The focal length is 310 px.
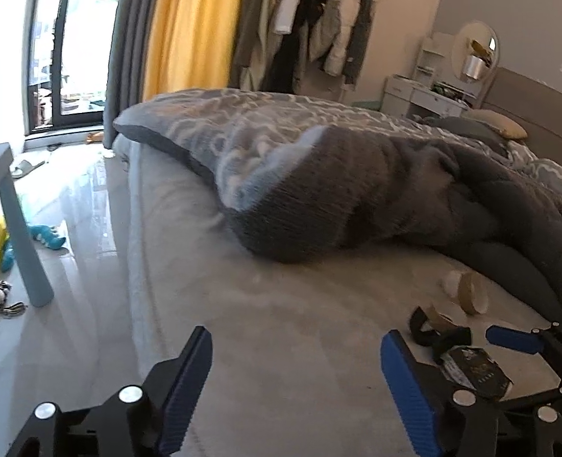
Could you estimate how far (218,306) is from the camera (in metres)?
0.270

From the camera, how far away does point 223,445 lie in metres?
0.170

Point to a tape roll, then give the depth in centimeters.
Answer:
(469, 290), 32.6 centimeters

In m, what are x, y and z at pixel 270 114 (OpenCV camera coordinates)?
(-0.028, -0.298, 0.781)

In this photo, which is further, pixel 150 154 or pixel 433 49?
pixel 433 49

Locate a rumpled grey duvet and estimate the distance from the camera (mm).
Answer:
(374, 190), 334 mm

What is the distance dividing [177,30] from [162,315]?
5.556ft

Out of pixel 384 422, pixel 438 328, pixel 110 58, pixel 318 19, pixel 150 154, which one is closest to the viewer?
pixel 384 422

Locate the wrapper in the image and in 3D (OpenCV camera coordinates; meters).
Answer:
[474,367], at (0.184, 0.129, 0.236)

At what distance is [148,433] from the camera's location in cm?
6.3

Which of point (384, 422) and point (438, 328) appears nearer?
point (384, 422)

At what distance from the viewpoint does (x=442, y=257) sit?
44.6cm

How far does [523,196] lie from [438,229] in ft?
0.574

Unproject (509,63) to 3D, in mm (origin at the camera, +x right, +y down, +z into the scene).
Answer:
(1570, -1209, 1544)

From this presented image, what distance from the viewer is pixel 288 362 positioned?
0.756 ft

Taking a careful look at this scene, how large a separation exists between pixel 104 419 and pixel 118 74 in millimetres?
1849

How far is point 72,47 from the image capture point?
57.19 inches

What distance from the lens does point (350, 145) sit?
1.065ft

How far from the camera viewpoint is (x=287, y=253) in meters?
0.327

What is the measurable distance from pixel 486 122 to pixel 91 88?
7.997ft
